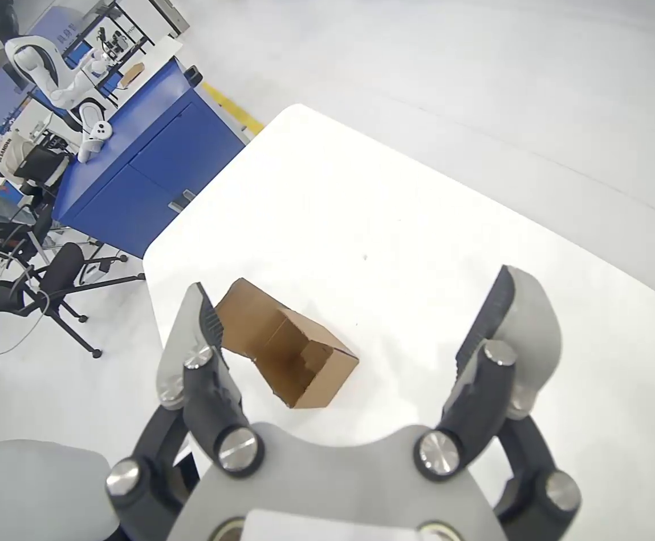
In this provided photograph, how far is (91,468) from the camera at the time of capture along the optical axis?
42.8 cm

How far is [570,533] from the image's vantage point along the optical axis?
0.214m

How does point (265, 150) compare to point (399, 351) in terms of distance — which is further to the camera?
point (265, 150)

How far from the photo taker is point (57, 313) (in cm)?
162.7

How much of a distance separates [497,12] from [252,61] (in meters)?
2.364

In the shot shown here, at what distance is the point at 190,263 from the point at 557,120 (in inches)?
60.15

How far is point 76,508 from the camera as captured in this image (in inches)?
14.23

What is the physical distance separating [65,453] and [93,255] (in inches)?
103.70

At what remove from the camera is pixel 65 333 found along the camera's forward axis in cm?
221.7

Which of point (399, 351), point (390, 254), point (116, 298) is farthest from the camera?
point (116, 298)

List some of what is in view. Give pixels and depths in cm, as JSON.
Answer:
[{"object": "table", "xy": [418, 206], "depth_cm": 41.7}]

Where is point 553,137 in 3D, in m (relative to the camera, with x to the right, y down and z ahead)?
(0.964, -0.562, 1.069)

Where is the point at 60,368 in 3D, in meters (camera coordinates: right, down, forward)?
(-2.122, 0.780, 2.072)

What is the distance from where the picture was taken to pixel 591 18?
47.16 inches

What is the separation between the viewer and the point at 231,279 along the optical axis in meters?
0.538

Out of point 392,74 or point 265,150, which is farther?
point 392,74

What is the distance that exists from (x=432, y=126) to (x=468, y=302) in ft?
4.518

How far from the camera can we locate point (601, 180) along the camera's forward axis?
92.4 centimetres
